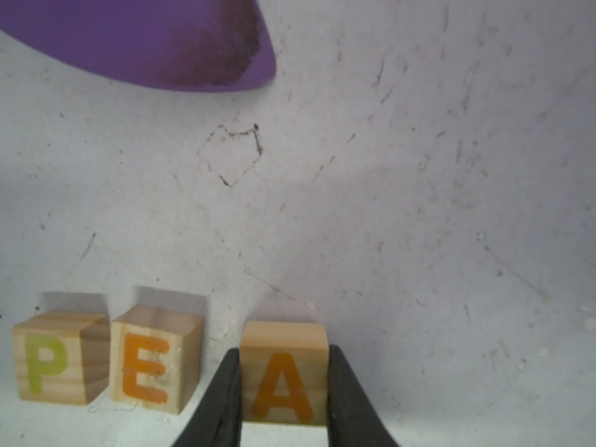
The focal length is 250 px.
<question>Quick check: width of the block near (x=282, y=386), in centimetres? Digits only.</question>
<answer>2.9</answer>
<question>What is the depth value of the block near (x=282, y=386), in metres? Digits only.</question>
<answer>0.083</answer>
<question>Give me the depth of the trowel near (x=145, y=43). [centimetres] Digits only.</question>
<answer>8.0</answer>
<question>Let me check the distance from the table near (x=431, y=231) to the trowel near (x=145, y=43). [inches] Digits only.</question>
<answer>4.5</answer>
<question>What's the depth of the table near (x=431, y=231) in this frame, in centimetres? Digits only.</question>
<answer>9.2</answer>
